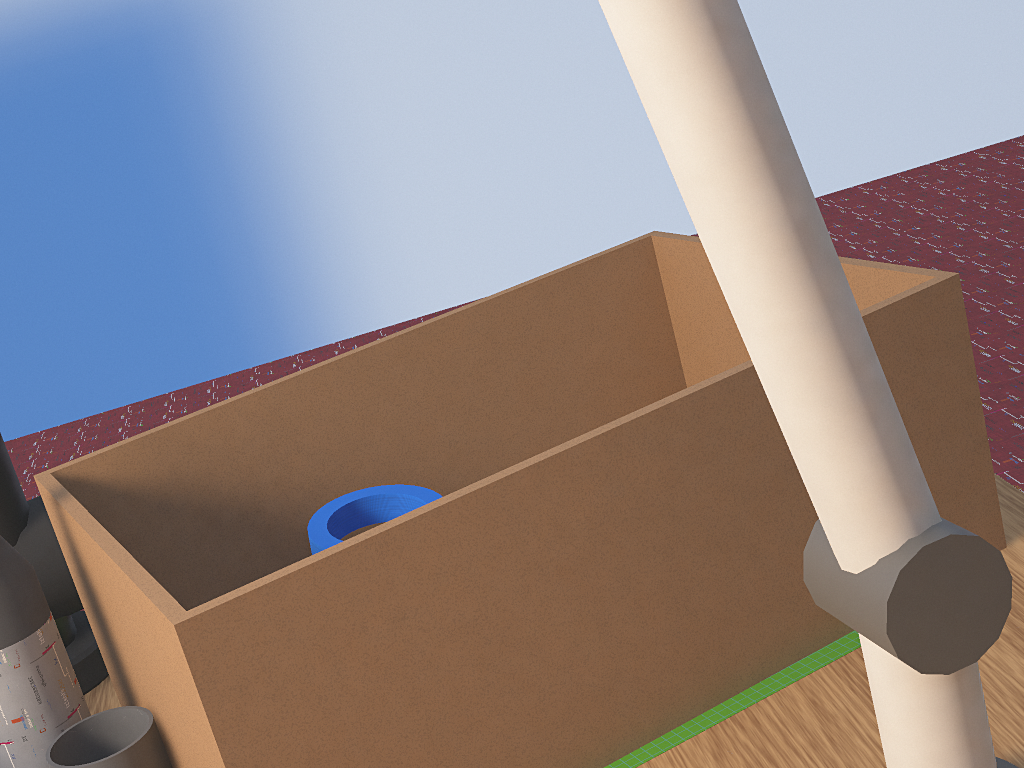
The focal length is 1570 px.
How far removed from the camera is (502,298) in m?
1.394

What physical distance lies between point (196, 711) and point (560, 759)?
0.798ft

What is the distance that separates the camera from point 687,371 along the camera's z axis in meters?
1.490

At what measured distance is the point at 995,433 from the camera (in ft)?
11.799

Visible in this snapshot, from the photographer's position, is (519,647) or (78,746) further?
(78,746)

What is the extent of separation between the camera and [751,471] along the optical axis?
1064mm

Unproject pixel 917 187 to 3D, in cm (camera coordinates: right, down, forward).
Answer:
(149.9, -72.6, 581.7)

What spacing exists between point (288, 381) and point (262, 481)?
0.087 metres

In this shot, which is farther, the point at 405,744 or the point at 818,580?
the point at 405,744

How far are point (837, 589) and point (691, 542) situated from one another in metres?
0.237

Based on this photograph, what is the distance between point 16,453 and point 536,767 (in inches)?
191.66

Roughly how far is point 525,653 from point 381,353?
1.365ft

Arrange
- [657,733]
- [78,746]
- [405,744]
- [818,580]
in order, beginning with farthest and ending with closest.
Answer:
[78,746], [657,733], [405,744], [818,580]

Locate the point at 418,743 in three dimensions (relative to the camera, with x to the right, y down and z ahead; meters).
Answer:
(-0.058, 0.223, 0.977)

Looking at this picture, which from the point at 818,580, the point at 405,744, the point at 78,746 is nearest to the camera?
the point at 818,580

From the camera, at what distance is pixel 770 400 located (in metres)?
0.777

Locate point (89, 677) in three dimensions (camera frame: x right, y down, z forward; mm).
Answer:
(-365, 254, 1361)

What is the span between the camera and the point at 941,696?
81.4 centimetres

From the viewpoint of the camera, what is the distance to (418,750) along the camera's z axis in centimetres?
97.8

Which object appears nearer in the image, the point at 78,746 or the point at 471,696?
the point at 471,696

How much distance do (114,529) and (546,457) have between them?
1.459 feet

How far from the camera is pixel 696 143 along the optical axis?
0.710 m

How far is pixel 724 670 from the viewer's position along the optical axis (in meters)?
1.081
